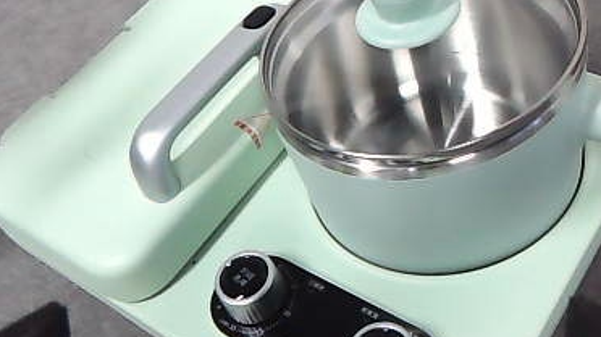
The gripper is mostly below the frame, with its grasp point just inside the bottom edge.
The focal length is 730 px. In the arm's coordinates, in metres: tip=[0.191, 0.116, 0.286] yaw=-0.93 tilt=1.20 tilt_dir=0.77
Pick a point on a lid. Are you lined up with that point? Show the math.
Lid: pixel (420, 58)
Where the gripper would land if lowered vertically: below the image
Offset right in the image: about 0.015 m
Offset up in the image: about 0.213 m
Image right, in the arm's axes = (cos(yaw), sin(yaw)) = (cos(-0.93), sin(-0.93)) = (0.598, -0.802)
Image up, in the arm's axes = (-sin(yaw), cos(yaw)) = (0.802, 0.598)
Move = offset right * image right + offset up * image up = 0.015 * (0.598, -0.802) + 0.213 * (0.802, 0.598) = (0.180, 0.115) m
New position = tip + move = (0.191, 0.116) + (0.180, 0.115) = (0.371, 0.231) m
Distance to move = sqrt(0.180^2 + 0.115^2) = 0.214 m
Lined up (within 0.02 m)? 0.214 >= 0.02, so no
